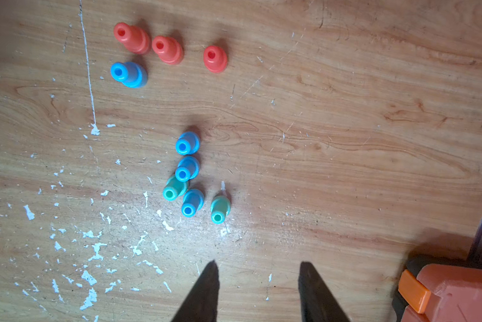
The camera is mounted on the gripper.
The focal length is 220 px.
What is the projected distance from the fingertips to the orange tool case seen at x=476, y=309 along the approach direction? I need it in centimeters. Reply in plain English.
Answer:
Estimated 10.5 cm.
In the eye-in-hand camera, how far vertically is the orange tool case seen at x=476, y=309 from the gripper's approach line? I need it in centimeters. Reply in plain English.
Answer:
It's 20.4 cm down.
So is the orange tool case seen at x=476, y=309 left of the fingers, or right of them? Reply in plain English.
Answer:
Should be right.
